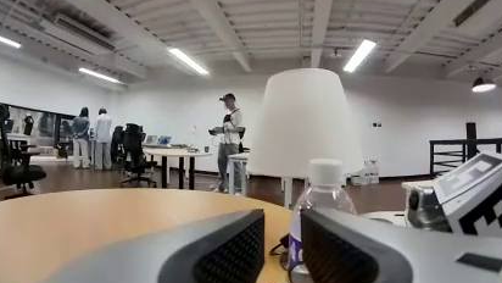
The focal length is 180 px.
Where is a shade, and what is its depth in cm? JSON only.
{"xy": [304, 123], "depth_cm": 24.9}
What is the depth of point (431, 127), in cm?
358.8
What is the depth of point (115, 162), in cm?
346.4
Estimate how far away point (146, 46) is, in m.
2.84
